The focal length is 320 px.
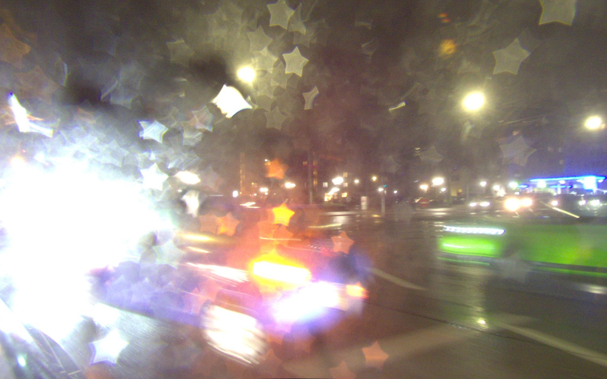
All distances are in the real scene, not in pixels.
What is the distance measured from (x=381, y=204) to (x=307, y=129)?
42.8 feet

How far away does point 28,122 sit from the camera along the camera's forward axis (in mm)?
33811

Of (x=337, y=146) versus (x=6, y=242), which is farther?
(x=337, y=146)

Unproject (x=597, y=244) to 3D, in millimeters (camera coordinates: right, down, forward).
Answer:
(3897, 711, 4113)

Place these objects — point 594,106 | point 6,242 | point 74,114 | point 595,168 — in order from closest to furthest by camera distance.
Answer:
point 6,242 < point 594,106 < point 74,114 < point 595,168

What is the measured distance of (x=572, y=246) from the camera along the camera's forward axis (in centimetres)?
422

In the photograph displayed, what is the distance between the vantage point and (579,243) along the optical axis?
429 cm

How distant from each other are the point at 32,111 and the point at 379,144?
5420cm

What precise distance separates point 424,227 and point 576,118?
34587 mm

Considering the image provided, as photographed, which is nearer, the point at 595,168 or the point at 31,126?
the point at 31,126

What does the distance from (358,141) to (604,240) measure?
64337 millimetres

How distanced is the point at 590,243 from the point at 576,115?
47564mm

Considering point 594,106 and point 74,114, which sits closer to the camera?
point 594,106

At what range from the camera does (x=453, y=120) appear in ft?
146

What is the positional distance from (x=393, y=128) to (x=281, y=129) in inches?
929

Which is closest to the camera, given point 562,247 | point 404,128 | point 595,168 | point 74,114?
point 562,247

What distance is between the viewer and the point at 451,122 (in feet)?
147

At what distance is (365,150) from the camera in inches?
2735

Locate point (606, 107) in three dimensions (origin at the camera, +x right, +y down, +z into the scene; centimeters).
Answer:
(1623, -414, 1665)

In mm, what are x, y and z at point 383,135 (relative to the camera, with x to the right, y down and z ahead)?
(18968, -11335, 70221)

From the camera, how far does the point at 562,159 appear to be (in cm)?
7101

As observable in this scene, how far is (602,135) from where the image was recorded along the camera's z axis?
7386 cm

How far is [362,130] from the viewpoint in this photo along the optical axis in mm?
66094
